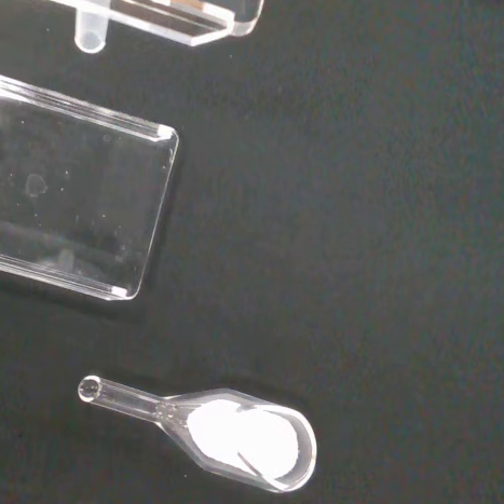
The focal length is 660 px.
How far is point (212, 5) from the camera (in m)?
0.147
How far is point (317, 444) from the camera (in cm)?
30.4
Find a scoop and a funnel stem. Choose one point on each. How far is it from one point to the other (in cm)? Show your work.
Scoop: at (239, 433), depth: about 29.1 cm
Funnel stem: at (91, 30), depth: about 21.3 cm
Offset in the image plane: about 16.2 cm
Depth offset = 29.1 - 21.3 = 7.8 cm
Total distance = sqrt(offset in the image plane^2 + depth offset^2) = sqrt(16.2^2 + 7.8^2) = 18.0 cm
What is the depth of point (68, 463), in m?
0.281
